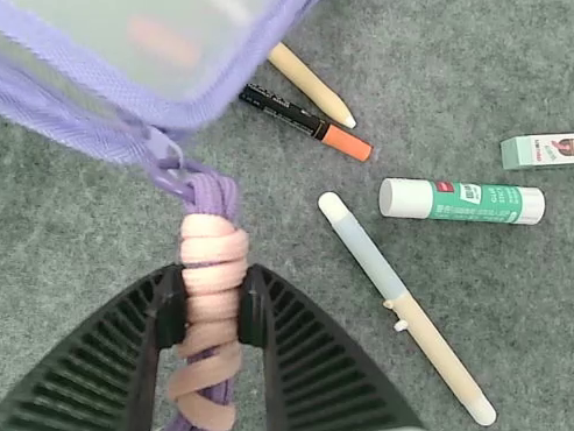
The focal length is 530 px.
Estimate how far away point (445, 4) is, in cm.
29.0
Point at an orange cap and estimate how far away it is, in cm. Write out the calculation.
Location: (340, 140)
Opposite edges: (326, 133), (369, 154)
Size in pixels = sqrt((369 - 326)^2 + (154 - 133)^2) = 48 px
Physical size: about 2.5 cm
Depth = focal length * physical size / size in pixels = 530 * 2.5 / 48 = 27.6 cm
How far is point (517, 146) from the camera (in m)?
0.271
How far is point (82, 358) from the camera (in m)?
0.097
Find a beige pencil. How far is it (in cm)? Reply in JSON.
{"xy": [283, 58], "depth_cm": 27.2}
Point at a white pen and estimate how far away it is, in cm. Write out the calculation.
Location: (413, 318)
Opposite edges: (320, 198), (487, 425)
Size in pixels = sqrt((487 - 320)^2 + (425 - 198)^2) = 282 px
Physical size: about 13.7 cm
Depth = focal length * physical size / size in pixels = 530 * 13.7 / 282 = 25.7 cm
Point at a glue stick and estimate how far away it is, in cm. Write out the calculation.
Location: (403, 198)
Opposite edges: (379, 197), (544, 206)
Size in pixels = sqrt((544 - 379)^2 + (206 - 197)^2) = 165 px
Physical size: about 7.9 cm
Depth = focal length * physical size / size in pixels = 530 * 7.9 / 165 = 25.4 cm
